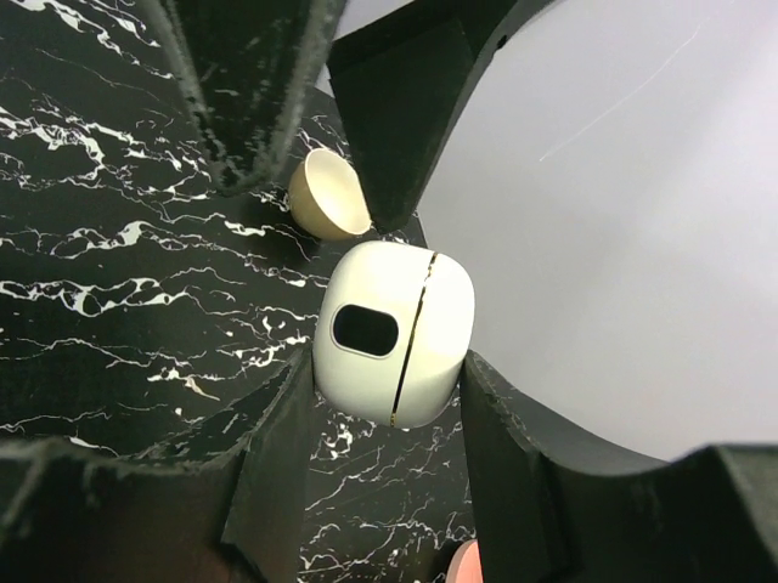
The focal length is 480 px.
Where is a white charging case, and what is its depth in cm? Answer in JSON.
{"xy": [398, 309], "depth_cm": 13.2}
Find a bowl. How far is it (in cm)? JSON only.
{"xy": [322, 175], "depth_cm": 59.4}
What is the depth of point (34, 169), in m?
0.363
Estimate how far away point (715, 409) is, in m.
0.587
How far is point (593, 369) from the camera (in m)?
0.676
